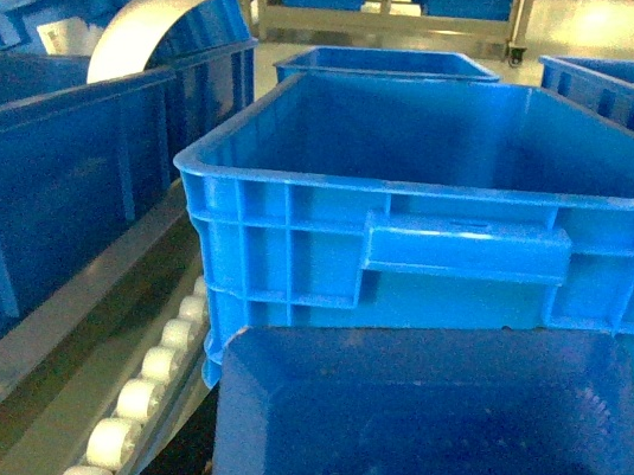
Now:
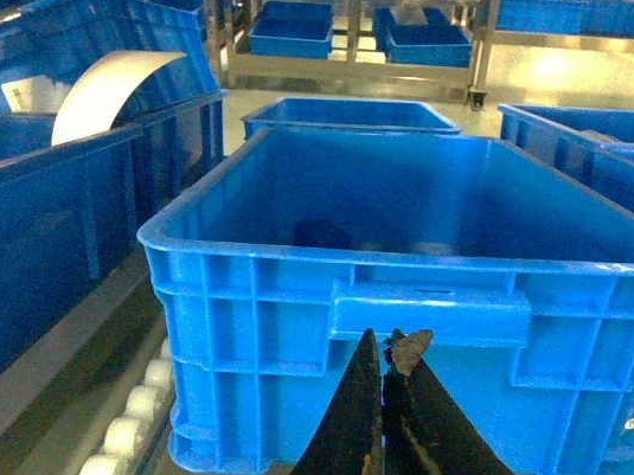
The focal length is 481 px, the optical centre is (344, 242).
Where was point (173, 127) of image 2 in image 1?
[205, 73]
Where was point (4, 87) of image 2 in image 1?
[39, 29]
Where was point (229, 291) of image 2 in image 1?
[264, 220]
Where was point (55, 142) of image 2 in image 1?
[90, 81]
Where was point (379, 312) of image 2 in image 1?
[415, 243]
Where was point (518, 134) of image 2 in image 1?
[560, 87]
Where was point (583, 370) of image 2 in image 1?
[621, 312]
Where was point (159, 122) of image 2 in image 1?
[191, 67]
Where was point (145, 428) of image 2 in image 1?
[179, 357]
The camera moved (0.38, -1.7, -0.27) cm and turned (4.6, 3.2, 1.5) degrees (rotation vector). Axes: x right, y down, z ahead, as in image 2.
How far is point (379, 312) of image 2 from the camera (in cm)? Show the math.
Match in image 1: (415, 243)
Lens distortion: small
Corrected for the turn = (415, 243) rotated by (-4.6, -3.2, -1.5) degrees = (388, 280)
Parallax in y = 280 - 312 = -32 px
Pixels from centre = 280 - 242 = 38 px
Depth = (focal length · move down - pixels from centre · move ahead) / parallax = (481 · (-1.7) - 38 · (-0.27)) / (-32) = (-817.7 - (-10.26)) / (-32) = -807.44 / (-32) = 25.2 cm
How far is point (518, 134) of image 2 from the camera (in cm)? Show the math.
Match in image 1: (560, 87)
Lens distortion: small
Corrected for the turn = (560, 87) rotated by (-4.6, -3.2, -1.5) degrees = (521, 127)
Parallax in y = 127 - 134 = -7 px, too small to triangulate
Estimated depth ≈ 93.9 cm
